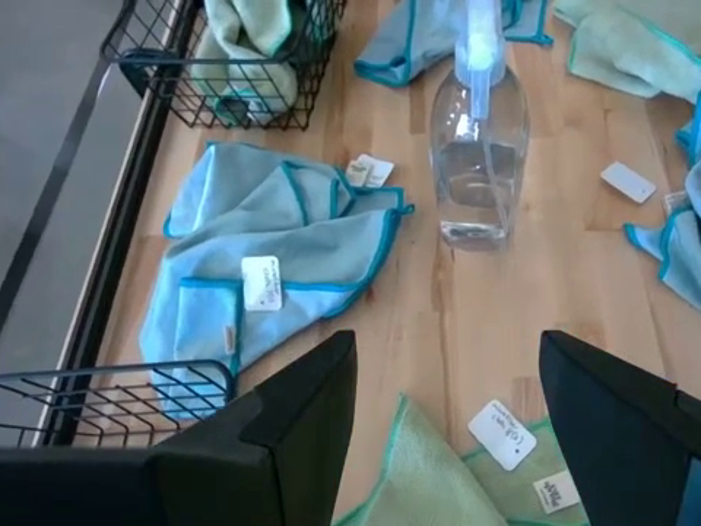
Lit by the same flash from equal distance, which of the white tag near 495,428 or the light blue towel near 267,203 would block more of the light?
the light blue towel
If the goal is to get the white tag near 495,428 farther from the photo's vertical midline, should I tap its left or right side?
left
